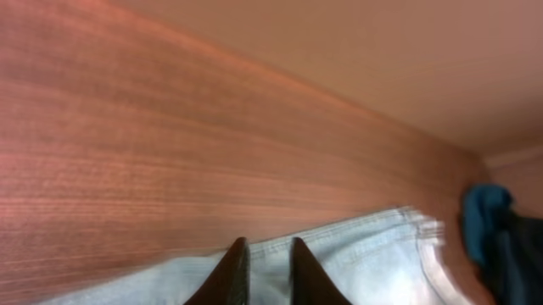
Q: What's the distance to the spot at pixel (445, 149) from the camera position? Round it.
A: Approximately 0.58 meters
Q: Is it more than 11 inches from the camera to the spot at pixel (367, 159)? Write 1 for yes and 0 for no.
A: 1
